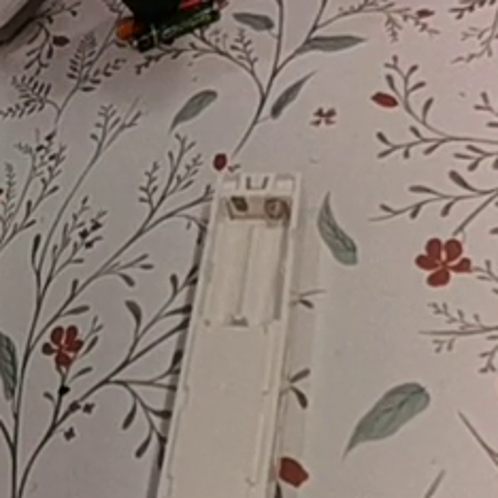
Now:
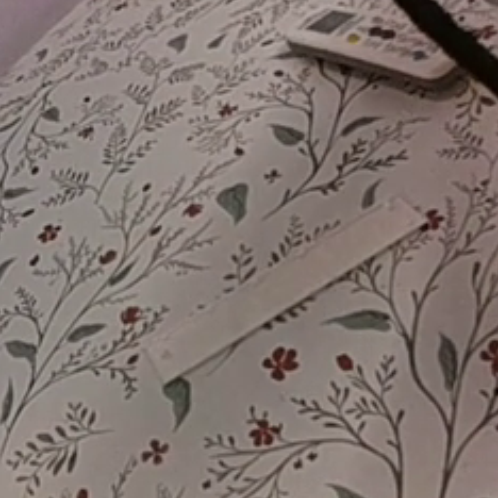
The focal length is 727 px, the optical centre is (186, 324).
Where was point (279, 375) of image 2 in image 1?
out of view
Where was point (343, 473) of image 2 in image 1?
out of view
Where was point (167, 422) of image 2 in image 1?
out of view
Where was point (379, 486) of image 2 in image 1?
out of view
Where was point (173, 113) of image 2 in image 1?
out of view
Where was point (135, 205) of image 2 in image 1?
out of view
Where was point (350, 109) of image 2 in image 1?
out of view
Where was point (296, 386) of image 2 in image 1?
out of view
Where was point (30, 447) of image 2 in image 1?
out of view
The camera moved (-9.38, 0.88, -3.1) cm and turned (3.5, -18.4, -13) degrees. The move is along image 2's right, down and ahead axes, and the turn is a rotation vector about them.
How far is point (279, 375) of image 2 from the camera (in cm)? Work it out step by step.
Match in image 1: out of view, so can't triangulate
Estimated depth ≈ 31.8 cm
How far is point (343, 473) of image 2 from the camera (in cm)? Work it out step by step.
Match in image 1: out of view, so can't triangulate
Estimated depth ≈ 27.6 cm
